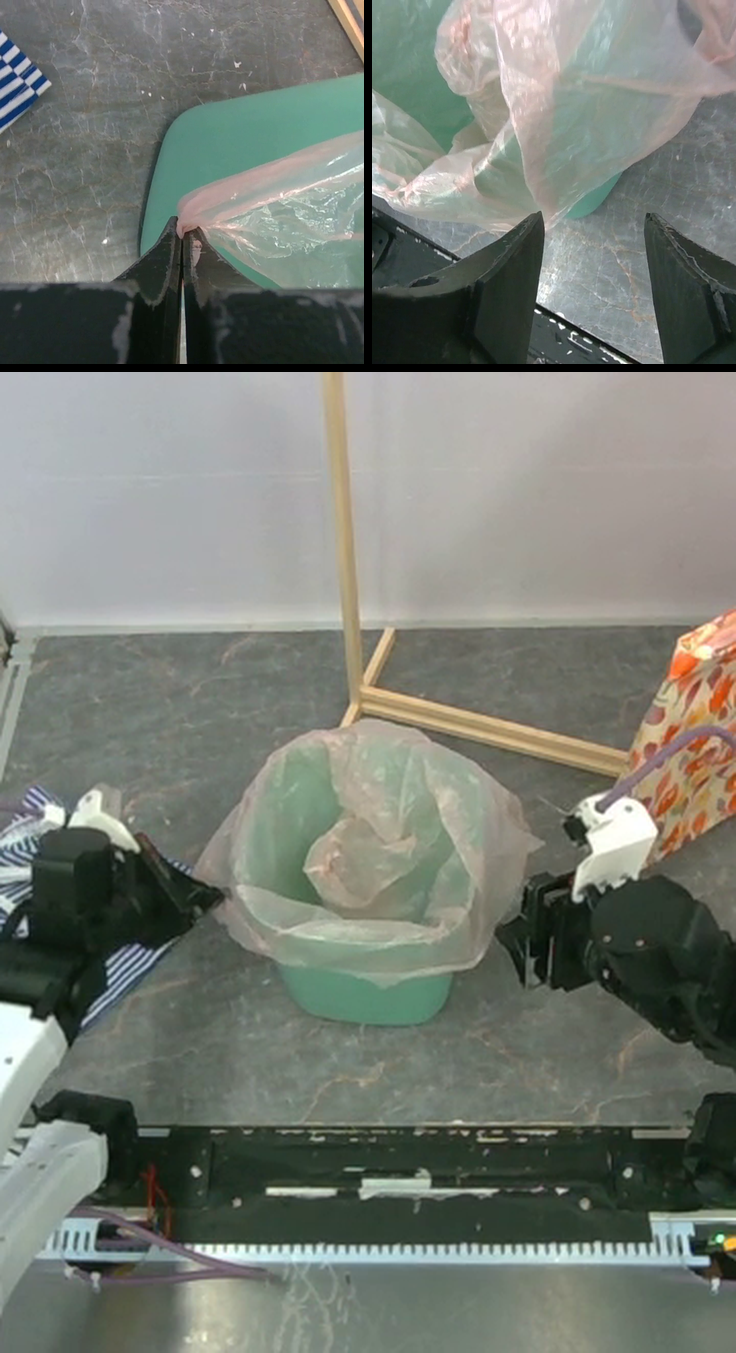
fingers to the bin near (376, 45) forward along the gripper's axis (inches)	6.1
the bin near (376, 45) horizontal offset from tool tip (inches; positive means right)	-6.6
